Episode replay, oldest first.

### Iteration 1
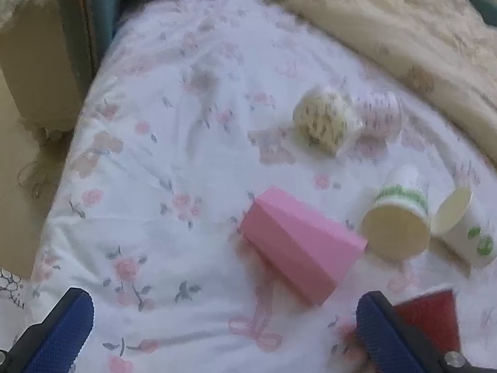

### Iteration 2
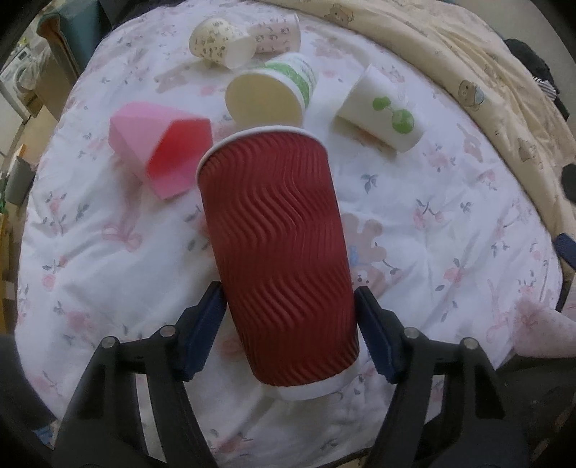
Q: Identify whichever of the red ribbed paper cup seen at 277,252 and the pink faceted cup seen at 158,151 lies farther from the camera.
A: pink faceted cup
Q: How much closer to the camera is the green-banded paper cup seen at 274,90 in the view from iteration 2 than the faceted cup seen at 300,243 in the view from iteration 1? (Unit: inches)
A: 3.4
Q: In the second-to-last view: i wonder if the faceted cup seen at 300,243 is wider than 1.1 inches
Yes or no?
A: Yes
